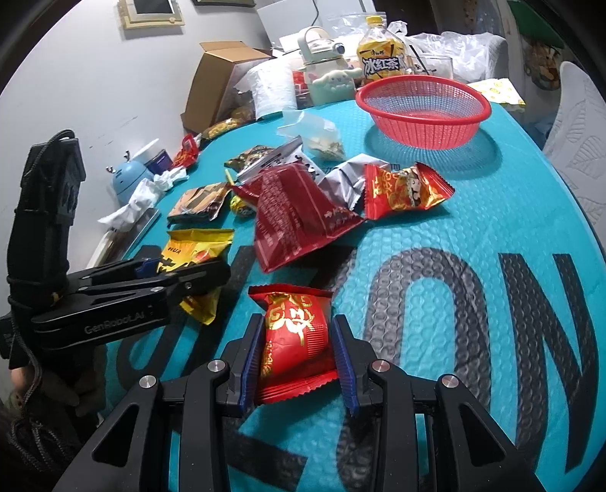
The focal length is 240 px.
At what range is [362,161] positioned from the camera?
196mm

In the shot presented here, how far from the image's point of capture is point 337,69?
345mm

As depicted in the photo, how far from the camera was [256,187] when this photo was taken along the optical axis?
6.30 inches

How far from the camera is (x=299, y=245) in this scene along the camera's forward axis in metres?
0.15

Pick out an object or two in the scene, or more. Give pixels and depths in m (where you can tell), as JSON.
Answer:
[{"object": "large dark red bag", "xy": [296, 212], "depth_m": 0.156}, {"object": "red mesh basket", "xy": [423, 113]}, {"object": "red-gold packet", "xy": [406, 189], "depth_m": 0.171}, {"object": "cardboard box", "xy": [220, 81], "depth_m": 0.433}, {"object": "yellow packet", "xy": [197, 246], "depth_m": 0.167}]

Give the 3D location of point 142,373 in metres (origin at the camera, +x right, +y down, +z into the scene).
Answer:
(-0.143, 0.111, 0.150)

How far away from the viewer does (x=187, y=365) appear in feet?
0.48

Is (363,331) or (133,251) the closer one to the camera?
(363,331)

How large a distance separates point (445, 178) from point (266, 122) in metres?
0.37

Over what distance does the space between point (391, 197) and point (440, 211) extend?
4.8 centimetres

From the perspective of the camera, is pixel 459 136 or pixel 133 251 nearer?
pixel 459 136

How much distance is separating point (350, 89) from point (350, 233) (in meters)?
0.35

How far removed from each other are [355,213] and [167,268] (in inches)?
6.16

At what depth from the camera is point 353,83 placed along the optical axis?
0.36 metres

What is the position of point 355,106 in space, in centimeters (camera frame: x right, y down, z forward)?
(9.4, -24.8, 35.6)

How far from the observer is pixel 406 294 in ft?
0.46

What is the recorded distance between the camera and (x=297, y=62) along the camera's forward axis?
0.41m

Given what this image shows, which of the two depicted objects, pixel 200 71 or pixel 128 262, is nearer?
pixel 128 262
